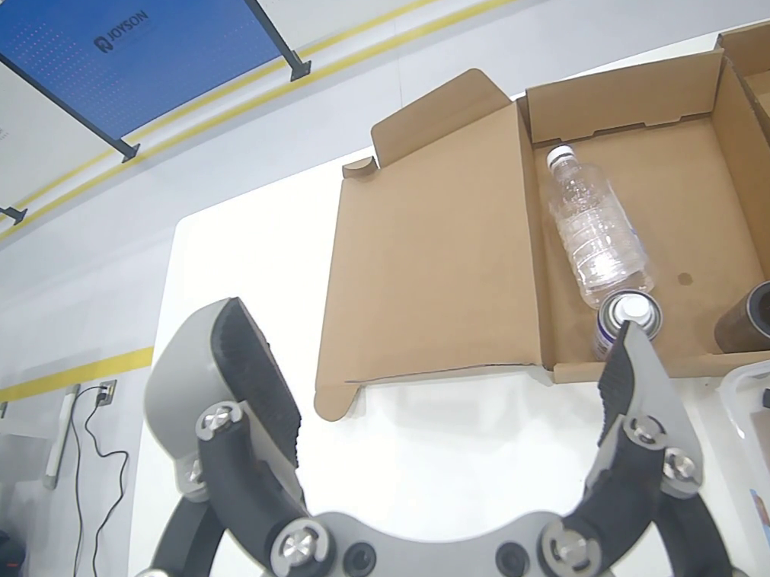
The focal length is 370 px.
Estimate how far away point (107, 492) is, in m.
1.38
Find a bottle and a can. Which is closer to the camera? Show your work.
Bottle: at (604, 249), depth ≈ 33.4 cm
Can: at (624, 304), depth ≈ 26.0 cm
Comparison: 26.0 < 33.4
Closer: can
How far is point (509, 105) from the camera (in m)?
0.42
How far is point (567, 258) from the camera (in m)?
0.40
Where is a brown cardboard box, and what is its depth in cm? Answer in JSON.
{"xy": [452, 271], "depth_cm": 38.6}
